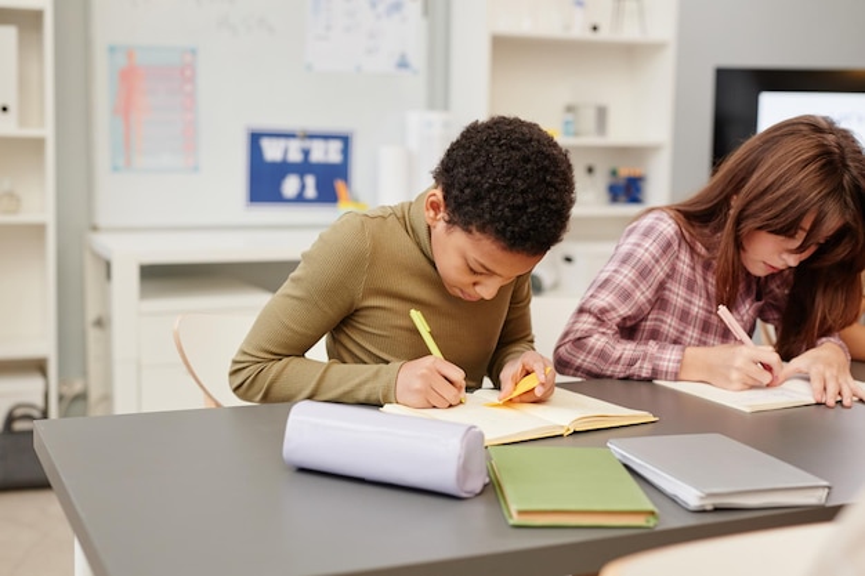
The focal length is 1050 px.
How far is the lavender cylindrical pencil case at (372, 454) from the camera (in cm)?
100.3
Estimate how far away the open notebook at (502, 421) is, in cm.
126.5
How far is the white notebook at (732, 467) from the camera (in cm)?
104.0
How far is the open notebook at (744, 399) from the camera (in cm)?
148.1
